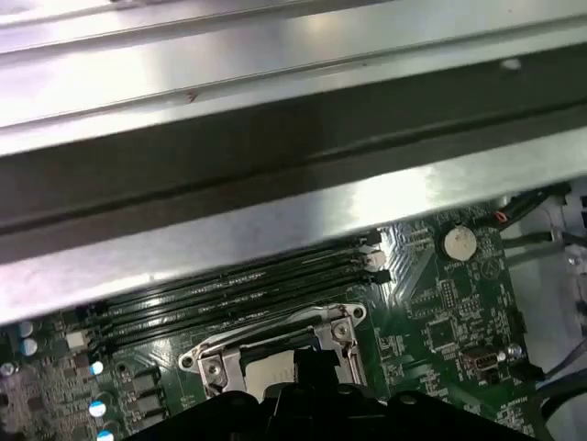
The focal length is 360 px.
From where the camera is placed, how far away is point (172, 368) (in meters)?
0.190

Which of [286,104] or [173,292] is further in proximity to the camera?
[173,292]

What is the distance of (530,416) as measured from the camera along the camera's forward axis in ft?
0.720

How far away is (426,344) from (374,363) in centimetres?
3.3

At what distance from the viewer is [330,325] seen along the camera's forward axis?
19.6 cm

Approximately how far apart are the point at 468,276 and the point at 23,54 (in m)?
0.282

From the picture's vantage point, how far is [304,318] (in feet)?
0.650

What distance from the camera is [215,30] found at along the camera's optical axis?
0.216 m

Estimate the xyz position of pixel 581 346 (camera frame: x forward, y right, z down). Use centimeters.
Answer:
(16.9, 13.5, 5.7)

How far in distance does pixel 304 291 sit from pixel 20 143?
0.578 feet

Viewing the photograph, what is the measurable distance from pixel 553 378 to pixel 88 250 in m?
0.275

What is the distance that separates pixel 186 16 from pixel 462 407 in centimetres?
28.3

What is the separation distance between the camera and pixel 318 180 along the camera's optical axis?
0.156 feet

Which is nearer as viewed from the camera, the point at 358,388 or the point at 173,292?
the point at 358,388

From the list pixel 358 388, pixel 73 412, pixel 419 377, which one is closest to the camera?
pixel 358 388

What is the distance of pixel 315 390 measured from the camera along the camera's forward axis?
0.114 m

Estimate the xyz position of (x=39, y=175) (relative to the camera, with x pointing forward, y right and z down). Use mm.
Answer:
(42, -29, -6)

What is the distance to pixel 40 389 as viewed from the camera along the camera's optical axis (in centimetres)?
18.1

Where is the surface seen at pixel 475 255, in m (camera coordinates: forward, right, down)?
(0.215, 0.109, 0.018)

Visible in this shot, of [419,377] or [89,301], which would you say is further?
[419,377]

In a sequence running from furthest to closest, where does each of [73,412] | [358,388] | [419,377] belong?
[419,377]
[73,412]
[358,388]

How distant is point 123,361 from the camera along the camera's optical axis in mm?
187

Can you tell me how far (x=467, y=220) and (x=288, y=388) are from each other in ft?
0.511
